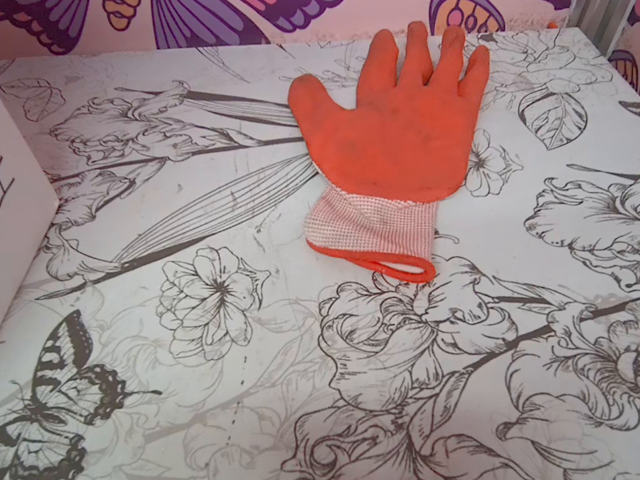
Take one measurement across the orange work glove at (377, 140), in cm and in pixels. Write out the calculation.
True span ≈ 10.9 cm
Edges: (297, 122), (468, 162)
Span in the image = √((468 − 297)² + (162 − 122)²) = 176 px
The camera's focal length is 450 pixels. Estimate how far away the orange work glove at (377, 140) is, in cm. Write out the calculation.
Distance from the camera = focal length × true span ÷ span in the image = 450 × 10.9 ÷ 176 = 27.9 cm
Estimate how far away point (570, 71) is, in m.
0.342
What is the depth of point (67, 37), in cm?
39.1
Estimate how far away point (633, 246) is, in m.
0.239
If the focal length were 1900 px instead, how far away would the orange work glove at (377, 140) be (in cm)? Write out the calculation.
Distance from the camera = focal length × true span ÷ span in the image = 1900 × 10.9 ÷ 176 = 117.7 cm
